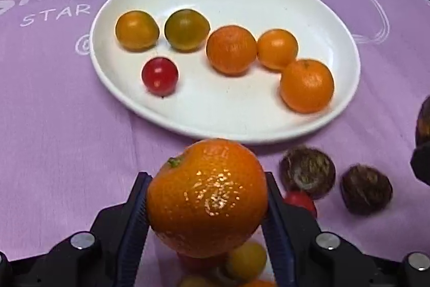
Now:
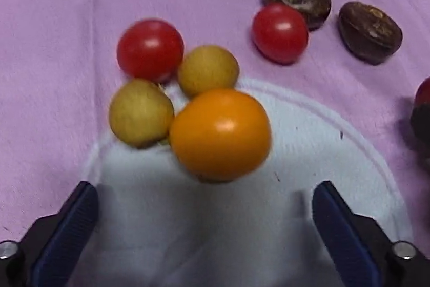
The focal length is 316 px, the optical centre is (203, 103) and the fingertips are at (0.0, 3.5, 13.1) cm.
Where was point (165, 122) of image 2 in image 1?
out of view
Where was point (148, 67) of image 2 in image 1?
[202, 265]
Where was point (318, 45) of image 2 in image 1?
[324, 212]
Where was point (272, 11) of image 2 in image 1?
[290, 200]
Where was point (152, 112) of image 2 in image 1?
out of view
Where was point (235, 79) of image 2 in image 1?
[264, 262]
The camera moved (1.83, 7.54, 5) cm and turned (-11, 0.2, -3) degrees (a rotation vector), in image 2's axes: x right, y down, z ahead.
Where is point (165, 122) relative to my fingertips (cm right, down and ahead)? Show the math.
In image 1: out of view, so can't triangulate
Depth ≈ 12.1 cm
Right of the camera = (x - centre x) · depth / focal length = (165 - 203) · 12.1 / 316 = -1.5 cm
Down from the camera = (y - centre y) · depth / focal length = (122 - 103) · 12.1 / 316 = 0.7 cm
Offset = (right, down, depth) - fingertips = (-1.5, 0.7, 12.1) - (0.0, 3.5, 13.1) = (-1.5, -2.8, -1.0) cm
If I closed now, would that point be between the fingertips? no
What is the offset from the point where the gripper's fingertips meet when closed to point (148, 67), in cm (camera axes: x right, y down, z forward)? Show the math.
In image 1: (202, 265)
Lens distortion: too large to triangulate
Depth ≈ 13.0 cm
Right of the camera = (x - centre x) · depth / focal length = (148 - 203) · 13.0 / 316 = -2.3 cm
Down from the camera = (y - centre y) · depth / focal length = (67 - 103) · 13.0 / 316 = -1.5 cm
Offset = (right, down, depth) - fingertips = (-2.3, -1.5, 13.0) - (0.0, 3.5, 13.1) = (-2.3, -5.0, -0.1) cm
If I closed now, would that point be between the fingertips? no
